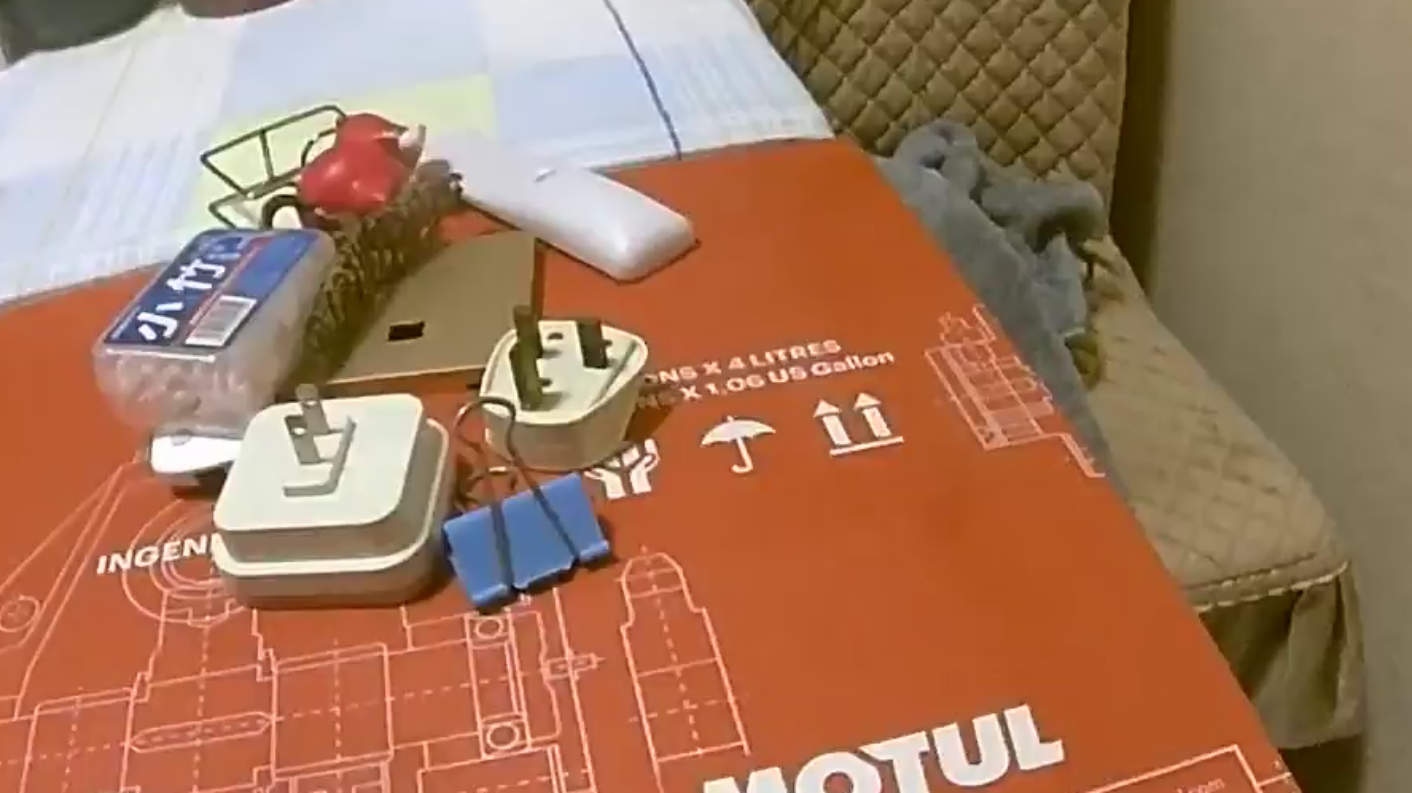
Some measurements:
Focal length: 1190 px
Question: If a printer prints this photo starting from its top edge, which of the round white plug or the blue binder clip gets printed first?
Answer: the round white plug

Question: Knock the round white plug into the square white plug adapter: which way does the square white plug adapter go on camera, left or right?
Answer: left

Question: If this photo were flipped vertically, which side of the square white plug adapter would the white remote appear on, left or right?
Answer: right

